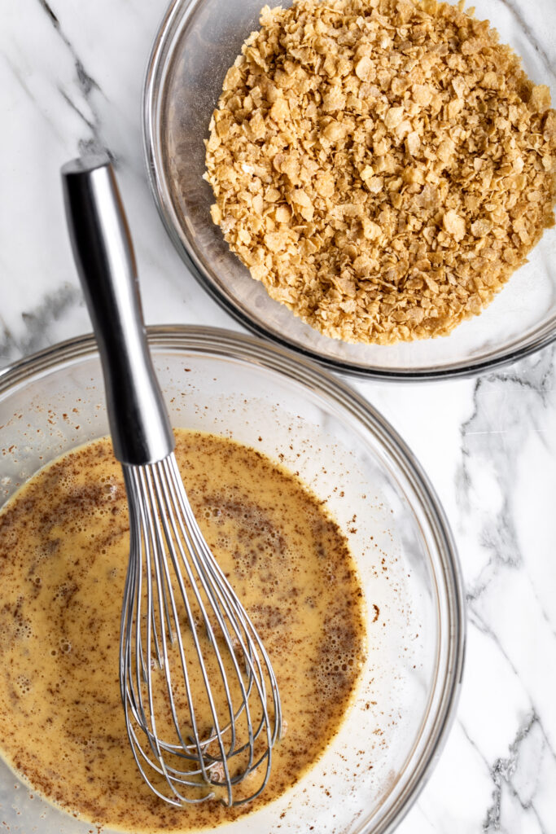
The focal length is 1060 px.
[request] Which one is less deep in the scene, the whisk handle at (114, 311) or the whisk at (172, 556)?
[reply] whisk handle
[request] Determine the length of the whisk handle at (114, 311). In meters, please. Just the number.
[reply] 0.107
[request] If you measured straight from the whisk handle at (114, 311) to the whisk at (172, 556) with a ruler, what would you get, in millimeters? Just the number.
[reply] 126
